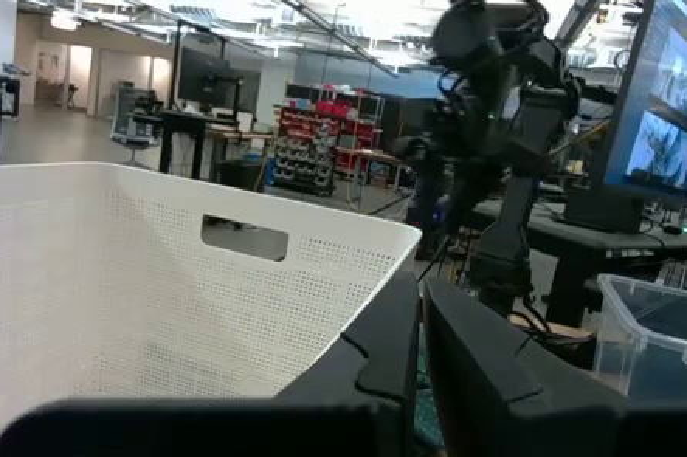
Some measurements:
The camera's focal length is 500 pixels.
[INFO] EE-frame delta to the white perforated basket at column 58, row 295: left by 26.2 cm; down by 14.4 cm; forward by 25.0 cm
